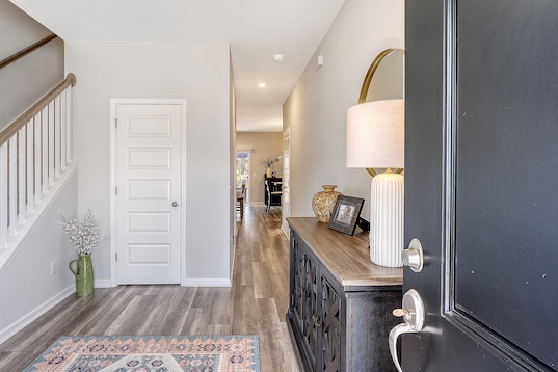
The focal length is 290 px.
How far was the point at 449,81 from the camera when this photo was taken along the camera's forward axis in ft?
1.76

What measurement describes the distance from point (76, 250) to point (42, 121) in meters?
1.34

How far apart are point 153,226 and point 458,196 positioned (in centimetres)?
313

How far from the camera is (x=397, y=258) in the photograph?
117 cm

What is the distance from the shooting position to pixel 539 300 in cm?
40

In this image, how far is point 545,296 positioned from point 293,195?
4.62 metres

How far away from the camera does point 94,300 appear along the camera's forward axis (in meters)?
2.73

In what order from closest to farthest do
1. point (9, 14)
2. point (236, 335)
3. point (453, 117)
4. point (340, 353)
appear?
point (453, 117)
point (340, 353)
point (236, 335)
point (9, 14)

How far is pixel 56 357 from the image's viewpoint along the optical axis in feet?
6.16

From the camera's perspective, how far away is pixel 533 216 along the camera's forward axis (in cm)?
40

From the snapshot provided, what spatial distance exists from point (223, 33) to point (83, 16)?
129 centimetres

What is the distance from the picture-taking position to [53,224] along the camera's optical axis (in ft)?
8.56

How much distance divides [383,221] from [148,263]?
277cm

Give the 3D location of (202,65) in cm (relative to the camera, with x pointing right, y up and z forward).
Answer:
(-85, 132, 307)

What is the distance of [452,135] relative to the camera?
21.2 inches

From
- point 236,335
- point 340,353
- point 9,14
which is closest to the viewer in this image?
point 340,353

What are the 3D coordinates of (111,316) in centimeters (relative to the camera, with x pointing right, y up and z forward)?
(-145, -112, 244)

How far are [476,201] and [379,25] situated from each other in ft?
5.36

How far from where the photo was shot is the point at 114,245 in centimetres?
306

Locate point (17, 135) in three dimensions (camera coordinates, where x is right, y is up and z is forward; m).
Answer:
(-2.17, 0.42, 2.23)

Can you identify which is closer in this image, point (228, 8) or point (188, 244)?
point (228, 8)

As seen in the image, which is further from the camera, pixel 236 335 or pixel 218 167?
pixel 218 167

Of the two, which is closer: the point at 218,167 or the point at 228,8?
the point at 228,8
